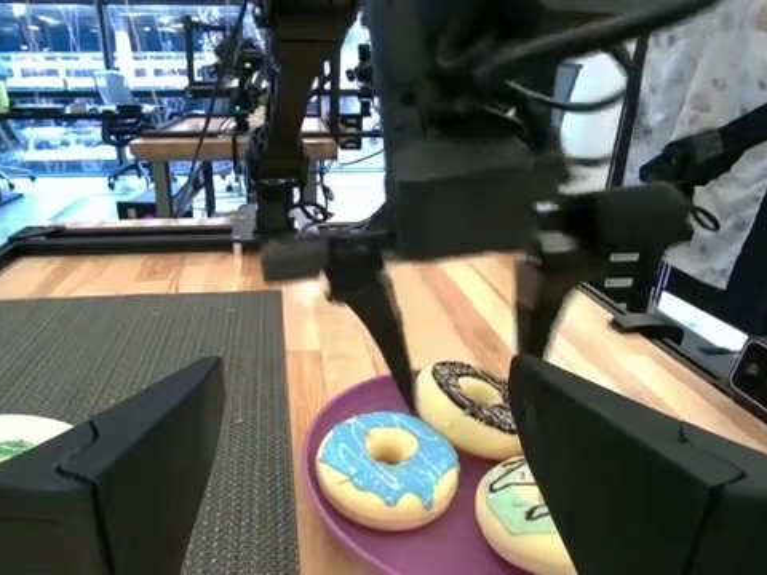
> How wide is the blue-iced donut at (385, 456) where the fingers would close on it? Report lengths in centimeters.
Close to 7.8 centimeters.
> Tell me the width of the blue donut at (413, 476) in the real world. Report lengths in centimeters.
Looks like 6.5 centimeters.
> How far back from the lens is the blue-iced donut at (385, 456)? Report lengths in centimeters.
Around 30.4 centimeters.
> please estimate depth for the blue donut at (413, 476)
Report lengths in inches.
Looks like 11.1 inches.
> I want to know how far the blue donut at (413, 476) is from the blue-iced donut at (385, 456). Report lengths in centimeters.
Around 2.6 centimeters.
